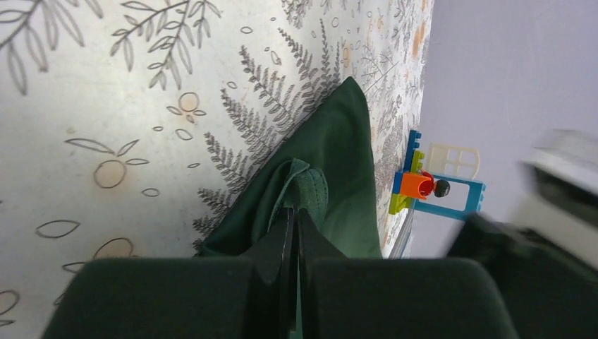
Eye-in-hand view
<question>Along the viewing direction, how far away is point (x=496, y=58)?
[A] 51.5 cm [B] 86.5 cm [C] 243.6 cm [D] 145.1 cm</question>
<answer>A</answer>
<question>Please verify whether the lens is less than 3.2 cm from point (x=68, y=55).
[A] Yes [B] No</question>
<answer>B</answer>
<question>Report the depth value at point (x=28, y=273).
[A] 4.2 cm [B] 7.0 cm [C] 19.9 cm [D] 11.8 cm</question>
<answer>B</answer>
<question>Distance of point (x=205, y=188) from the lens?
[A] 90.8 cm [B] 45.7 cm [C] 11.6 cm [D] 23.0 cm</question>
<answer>C</answer>
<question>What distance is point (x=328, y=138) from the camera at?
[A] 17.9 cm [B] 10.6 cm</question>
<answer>A</answer>
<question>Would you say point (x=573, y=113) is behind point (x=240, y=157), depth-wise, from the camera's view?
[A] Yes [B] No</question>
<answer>A</answer>
